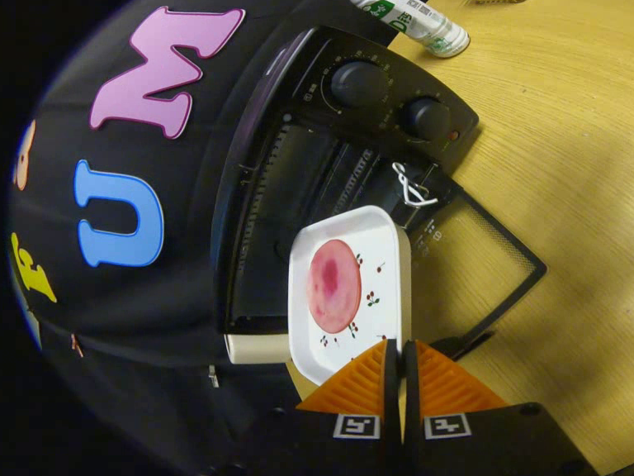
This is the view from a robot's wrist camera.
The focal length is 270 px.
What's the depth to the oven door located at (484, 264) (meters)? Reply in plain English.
I'd estimate 0.203 m.

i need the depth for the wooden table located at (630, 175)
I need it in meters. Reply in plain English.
It's roughly 0.086 m from the lens.

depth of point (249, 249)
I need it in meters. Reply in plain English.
The depth is 0.234 m.

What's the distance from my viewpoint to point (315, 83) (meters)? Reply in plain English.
I'd say 0.145 m.

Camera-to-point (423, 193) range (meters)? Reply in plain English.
Maybe 0.206 m.

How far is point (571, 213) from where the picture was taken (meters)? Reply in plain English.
Estimated at 0.136 m.

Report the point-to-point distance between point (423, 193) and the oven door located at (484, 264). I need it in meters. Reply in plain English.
It's about 0.093 m.

